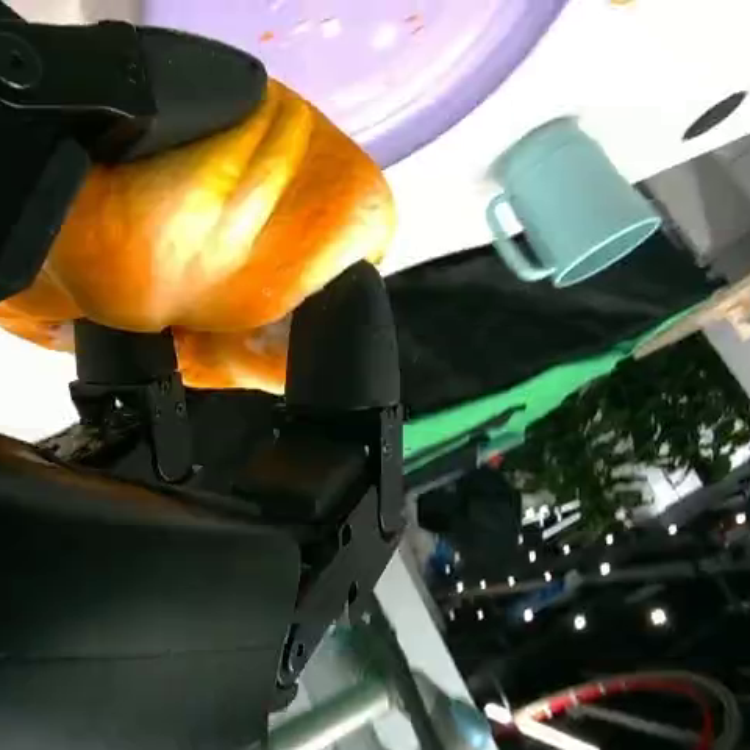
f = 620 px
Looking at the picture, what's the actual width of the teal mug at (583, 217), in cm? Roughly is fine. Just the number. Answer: 9
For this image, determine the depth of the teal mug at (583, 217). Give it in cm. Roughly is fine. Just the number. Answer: 40
